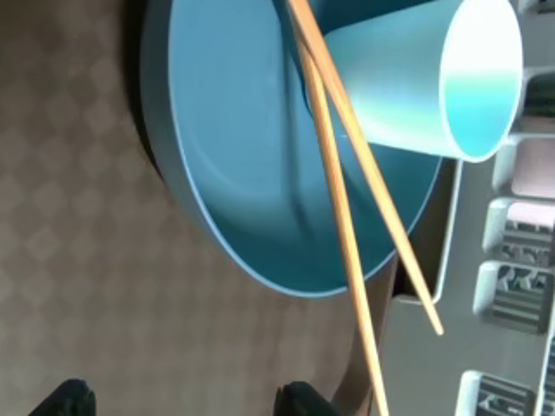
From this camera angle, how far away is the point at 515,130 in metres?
0.372

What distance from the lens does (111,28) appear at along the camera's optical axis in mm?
221

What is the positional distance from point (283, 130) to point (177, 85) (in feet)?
0.243

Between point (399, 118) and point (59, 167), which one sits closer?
point (59, 167)

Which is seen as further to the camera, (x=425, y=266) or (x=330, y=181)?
(x=425, y=266)

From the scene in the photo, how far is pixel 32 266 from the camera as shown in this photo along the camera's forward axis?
206 millimetres

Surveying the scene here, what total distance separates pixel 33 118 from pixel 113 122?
0.116 ft

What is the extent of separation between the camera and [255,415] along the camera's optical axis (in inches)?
12.43

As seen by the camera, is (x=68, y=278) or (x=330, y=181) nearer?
(x=68, y=278)

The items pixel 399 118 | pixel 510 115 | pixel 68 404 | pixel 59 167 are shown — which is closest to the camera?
pixel 68 404

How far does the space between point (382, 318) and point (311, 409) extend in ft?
1.052

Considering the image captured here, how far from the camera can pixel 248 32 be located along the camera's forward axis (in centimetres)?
27.5

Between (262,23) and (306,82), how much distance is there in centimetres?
3.7

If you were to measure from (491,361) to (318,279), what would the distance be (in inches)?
6.11

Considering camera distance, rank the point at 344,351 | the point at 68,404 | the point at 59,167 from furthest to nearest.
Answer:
the point at 344,351
the point at 59,167
the point at 68,404

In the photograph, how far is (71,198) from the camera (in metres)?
0.216

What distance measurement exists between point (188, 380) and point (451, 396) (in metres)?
0.189

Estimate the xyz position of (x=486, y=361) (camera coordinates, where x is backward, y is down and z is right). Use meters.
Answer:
(-0.368, 0.094, 0.125)

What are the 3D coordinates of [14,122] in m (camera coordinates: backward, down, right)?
(-0.195, -0.032, -0.097)

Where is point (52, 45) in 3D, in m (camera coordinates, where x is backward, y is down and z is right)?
(-0.203, -0.062, -0.085)

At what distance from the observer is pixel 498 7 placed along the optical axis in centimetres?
27.2

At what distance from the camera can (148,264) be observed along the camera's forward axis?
0.248 metres

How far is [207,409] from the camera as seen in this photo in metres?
0.287
